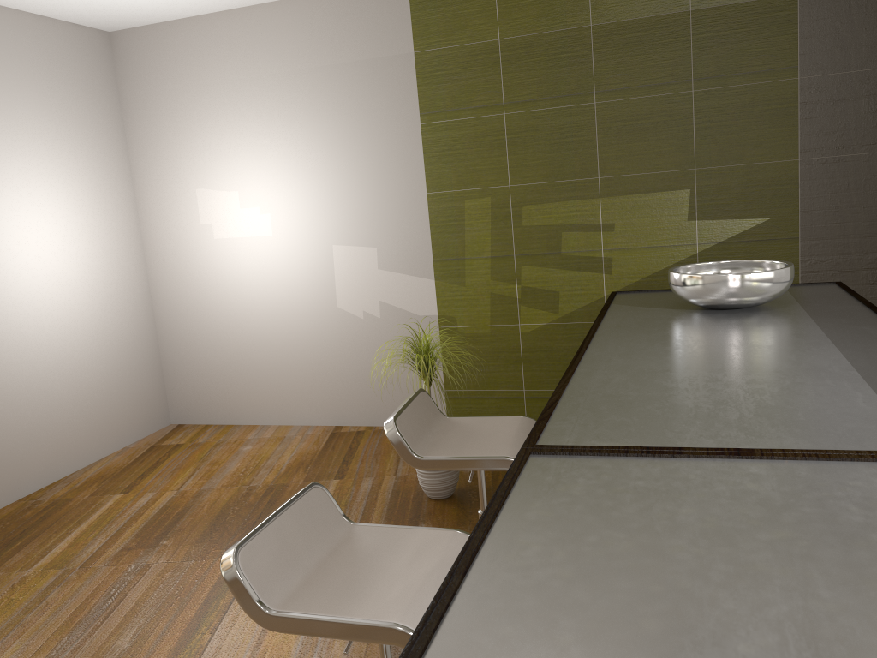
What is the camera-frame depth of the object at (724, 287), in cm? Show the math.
Edge pixels: (671, 286), (793, 280)
Physical span parallel to the image plane ~ 32.8 cm
Span in pixels = sqrt((793 - 671)**2 + (286 - 280)**2) = 122 px
Focal length ~ 760 px
Distance from the camera = focal length * physical span / span in pixels = 760 * 32.8 / 122 = 204.3 cm
